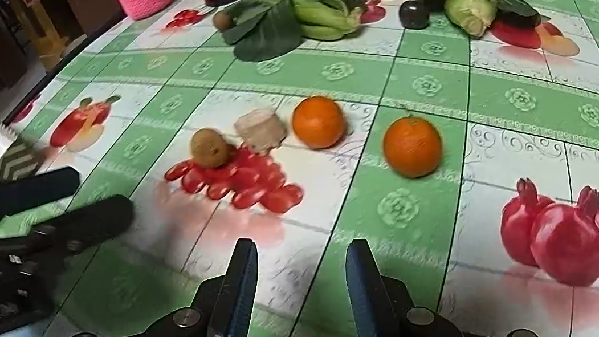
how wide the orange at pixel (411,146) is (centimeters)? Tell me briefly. 3.0 cm
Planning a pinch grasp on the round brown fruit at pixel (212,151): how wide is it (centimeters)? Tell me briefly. The round brown fruit at pixel (212,151): about 2.7 cm.
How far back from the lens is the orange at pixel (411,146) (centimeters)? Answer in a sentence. I'd say 16.4 cm.
